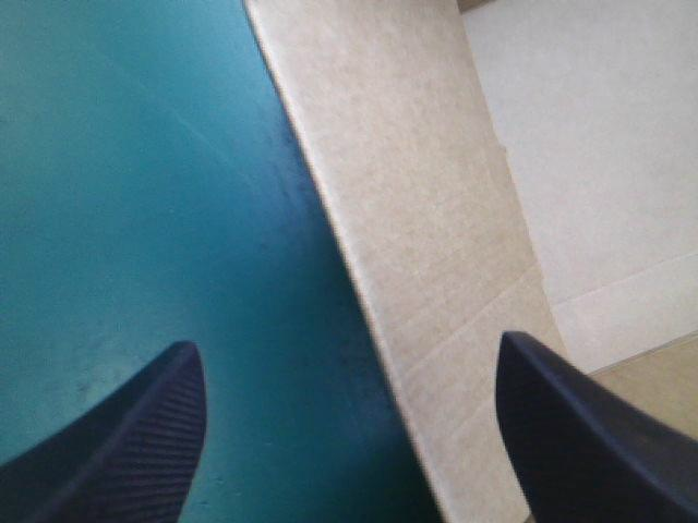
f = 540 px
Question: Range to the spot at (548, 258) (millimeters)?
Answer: 257 millimeters.

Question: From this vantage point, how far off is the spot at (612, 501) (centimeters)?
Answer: 7.3 centimeters.

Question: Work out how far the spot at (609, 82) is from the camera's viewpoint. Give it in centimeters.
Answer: 25.3 centimeters.

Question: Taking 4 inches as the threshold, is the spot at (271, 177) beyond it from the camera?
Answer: Yes.

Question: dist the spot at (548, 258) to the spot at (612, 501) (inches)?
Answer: 7.7 inches.

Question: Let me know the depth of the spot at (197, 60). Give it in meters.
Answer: 0.251 meters.

